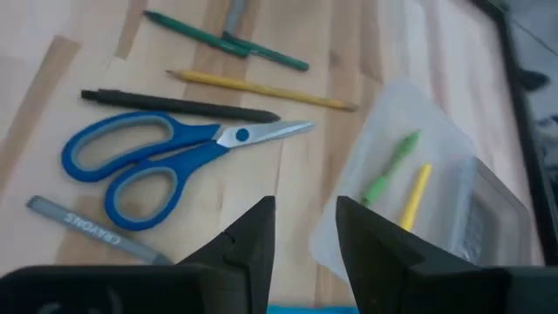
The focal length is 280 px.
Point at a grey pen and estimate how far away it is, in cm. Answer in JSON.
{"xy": [39, 204], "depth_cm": 15.7}
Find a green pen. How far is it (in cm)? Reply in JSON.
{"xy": [166, 21], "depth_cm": 22.5}
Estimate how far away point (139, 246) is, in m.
0.173
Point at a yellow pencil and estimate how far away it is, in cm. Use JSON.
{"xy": [188, 75], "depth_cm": 22.1}
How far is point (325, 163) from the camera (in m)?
0.268
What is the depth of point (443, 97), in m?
0.400
